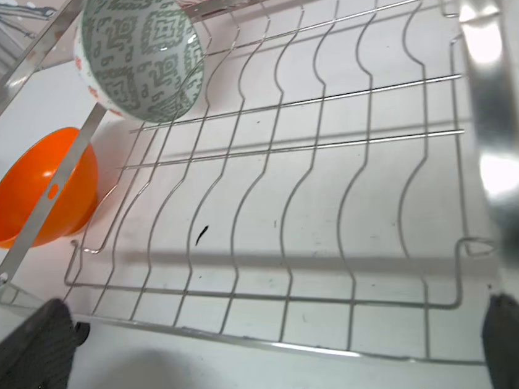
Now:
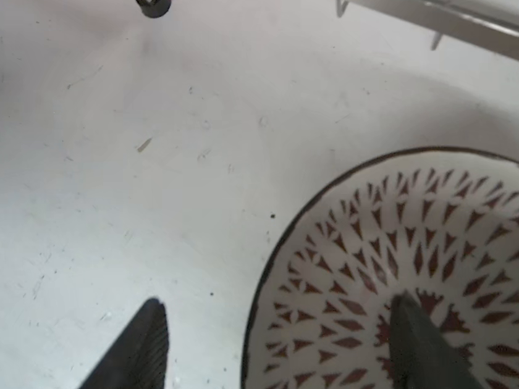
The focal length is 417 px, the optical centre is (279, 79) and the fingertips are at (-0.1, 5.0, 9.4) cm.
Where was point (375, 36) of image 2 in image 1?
[187, 311]
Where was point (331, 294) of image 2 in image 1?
out of view
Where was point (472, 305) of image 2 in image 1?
out of view
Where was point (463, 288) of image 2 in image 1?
out of view
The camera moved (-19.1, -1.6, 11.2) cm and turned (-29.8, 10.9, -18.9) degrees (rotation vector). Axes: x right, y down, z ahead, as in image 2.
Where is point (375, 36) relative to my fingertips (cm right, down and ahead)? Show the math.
Match in image 1: (187, 311)
Lens distortion: small
Without the rotation = (187, 311) rotated by (29.8, -10.9, 18.9) degrees = (81, 32)
Shift in x = 81 - 375 = -294 px
Pixels from centre = 81 - 279 = -198 px
Depth = (focal length × move right - pixels from centre × move ahead) / shift = (417 × (-19.1) - (-198) × 11.2) / (-294) = (-7964.7 - (-2217.6)) / (-294) = -5747.1 / (-294) = 19.5 cm
Right of the camera = (x - centre x) × depth / focal length = (375 - 279) × 19.5 / 417 = 4.5 cm
Down from the camera = (y - centre y) × depth / focal length = (36 - 79) × 19.5 / 417 = -2.0 cm
Offset = (right, down, depth) - fingertips = (4.5, -2.0, 19.5) - (-0.1, 5.0, 9.4) = (4.6, -7.0, 10.1) cm
Would closing now pinch that exact spot? no
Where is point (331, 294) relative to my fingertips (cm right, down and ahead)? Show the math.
Match in image 1: out of view, so can't triangulate
Estimated depth ≈ 14.3 cm
Right of the camera ≈ 1.8 cm
Down from the camera ≈ 6.9 cm
Offset = (right, down, depth) - fingertips = (1.8, 6.9, 14.3) - (-0.1, 5.0, 9.4) = (1.9, 1.9, 4.9) cm
Would closing now pinch that exact spot? no
